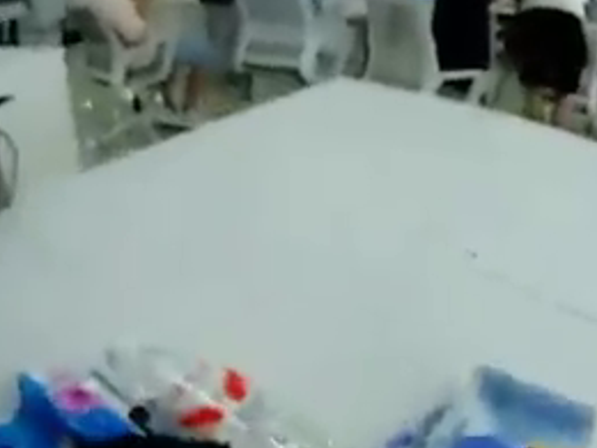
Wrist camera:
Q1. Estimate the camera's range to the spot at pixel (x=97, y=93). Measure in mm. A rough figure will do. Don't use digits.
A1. Two thousand six hundred eighty-five millimetres

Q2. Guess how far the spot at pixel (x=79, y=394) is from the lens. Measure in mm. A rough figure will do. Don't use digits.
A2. Three hundred five millimetres

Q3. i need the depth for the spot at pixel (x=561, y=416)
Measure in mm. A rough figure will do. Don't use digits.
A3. Two hundred seventy-five millimetres

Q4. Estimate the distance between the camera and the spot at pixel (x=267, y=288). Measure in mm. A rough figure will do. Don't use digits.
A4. Four hundred thirty-two millimetres

